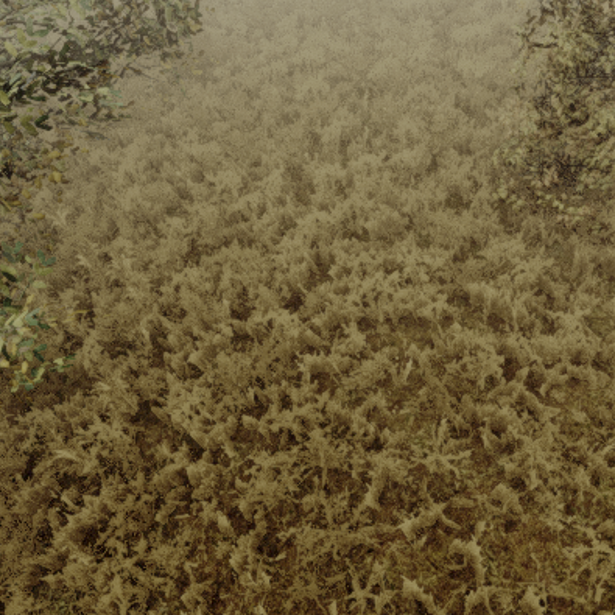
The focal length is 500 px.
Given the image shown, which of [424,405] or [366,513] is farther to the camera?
[424,405]

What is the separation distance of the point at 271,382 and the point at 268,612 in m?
2.09

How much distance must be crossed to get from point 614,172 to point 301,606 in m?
5.16

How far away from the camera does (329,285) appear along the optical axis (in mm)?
6011

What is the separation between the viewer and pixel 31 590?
196 inches

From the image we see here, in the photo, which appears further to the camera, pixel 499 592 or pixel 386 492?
pixel 386 492

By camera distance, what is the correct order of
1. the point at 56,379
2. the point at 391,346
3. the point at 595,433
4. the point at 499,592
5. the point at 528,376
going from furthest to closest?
the point at 56,379 → the point at 391,346 → the point at 528,376 → the point at 595,433 → the point at 499,592

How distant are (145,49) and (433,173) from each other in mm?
4553

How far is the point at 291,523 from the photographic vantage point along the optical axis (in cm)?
485

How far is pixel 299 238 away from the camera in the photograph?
6.33 metres

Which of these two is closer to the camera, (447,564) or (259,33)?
(447,564)

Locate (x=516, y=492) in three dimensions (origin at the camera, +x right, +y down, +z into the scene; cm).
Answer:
(180, 156, 455)

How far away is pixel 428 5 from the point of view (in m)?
9.81

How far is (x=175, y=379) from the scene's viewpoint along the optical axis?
5.99m

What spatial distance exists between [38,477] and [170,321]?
7.03 feet

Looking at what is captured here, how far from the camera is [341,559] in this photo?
4614 mm

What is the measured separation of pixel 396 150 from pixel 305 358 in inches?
142

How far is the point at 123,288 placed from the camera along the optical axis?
6.59m

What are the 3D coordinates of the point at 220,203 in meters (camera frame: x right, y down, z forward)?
(-1.38, -1.68, 7.70)

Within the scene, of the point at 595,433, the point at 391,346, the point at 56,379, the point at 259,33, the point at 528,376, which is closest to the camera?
the point at 595,433

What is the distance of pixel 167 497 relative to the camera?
16.3ft

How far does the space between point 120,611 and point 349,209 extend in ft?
15.5

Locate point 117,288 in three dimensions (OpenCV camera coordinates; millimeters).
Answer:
(-2470, -277, 6471)
